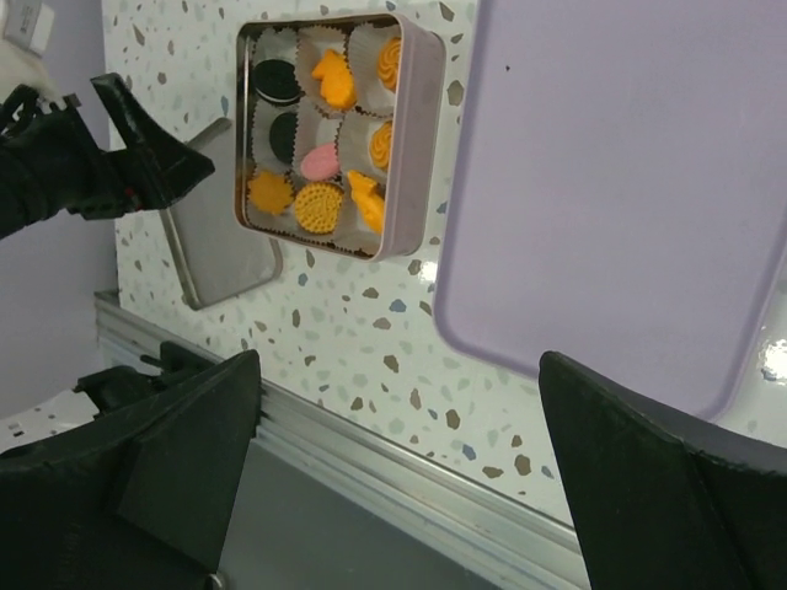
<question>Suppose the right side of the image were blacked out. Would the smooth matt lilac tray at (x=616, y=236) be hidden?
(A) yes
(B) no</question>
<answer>(A) yes</answer>
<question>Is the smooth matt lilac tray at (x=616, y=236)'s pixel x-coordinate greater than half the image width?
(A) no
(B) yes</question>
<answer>(B) yes</answer>
